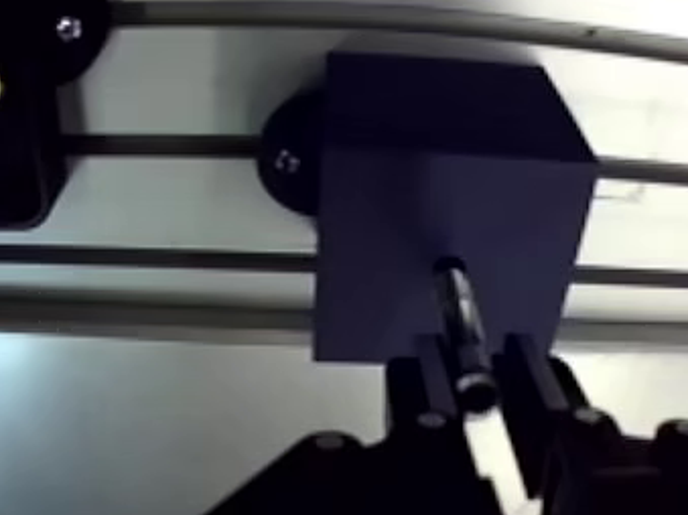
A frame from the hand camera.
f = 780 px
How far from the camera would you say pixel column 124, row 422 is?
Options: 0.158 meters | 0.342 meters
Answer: 0.342 meters
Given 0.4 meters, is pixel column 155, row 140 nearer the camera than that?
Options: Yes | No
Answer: Yes
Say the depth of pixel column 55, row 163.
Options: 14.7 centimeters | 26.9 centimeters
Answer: 26.9 centimeters
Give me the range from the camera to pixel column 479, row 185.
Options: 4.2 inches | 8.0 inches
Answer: 8.0 inches
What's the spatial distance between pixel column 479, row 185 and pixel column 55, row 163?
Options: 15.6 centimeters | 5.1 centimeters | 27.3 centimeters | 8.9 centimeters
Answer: 15.6 centimeters
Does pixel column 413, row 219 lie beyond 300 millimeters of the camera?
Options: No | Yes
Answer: No
